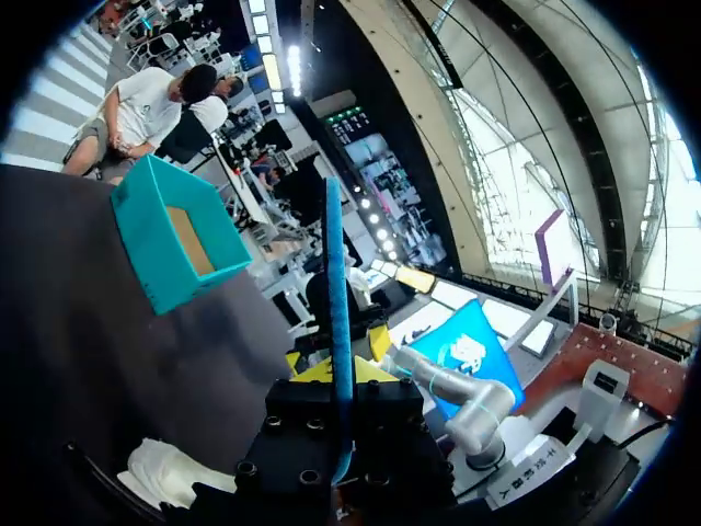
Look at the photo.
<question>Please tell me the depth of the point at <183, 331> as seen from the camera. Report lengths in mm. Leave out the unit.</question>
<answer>392</answer>
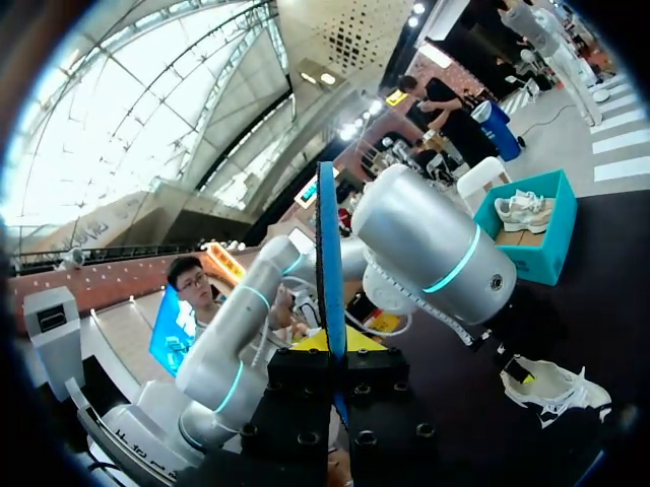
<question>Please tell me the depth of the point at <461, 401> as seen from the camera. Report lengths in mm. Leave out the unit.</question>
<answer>359</answer>
